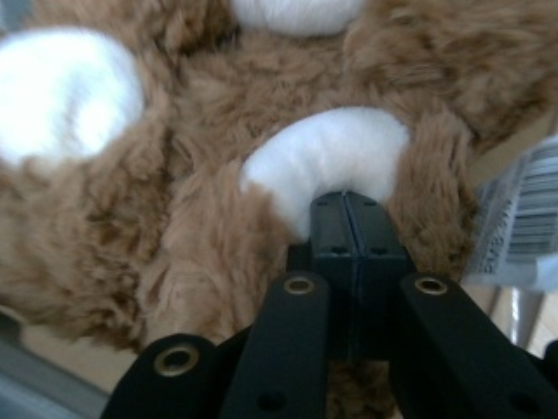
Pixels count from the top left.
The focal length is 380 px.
**At what distance from the camera does the point at <520, 308> appear? No need to be exact. Answer in a sentence.**
The distance from the camera to the point at <520, 308> is 8 inches.

**Which has more distance from the camera: the point at <290, 355> or the point at <267, 219>? Answer in a sentence.**
Of the point at <267, 219> and the point at <290, 355>, the one farther from the camera is the point at <267, 219>.

**Give me the range from the camera to the point at <316, 182>. No need to be exact. Answer in a sentence.**
Along the camera's viewing axis, the point at <316, 182> is 5 inches out.

**In this picture, how far from the camera is the point at <436, 292>? No need to be exact. Answer in a sentence.**
The point at <436, 292> is at a depth of 3 inches.

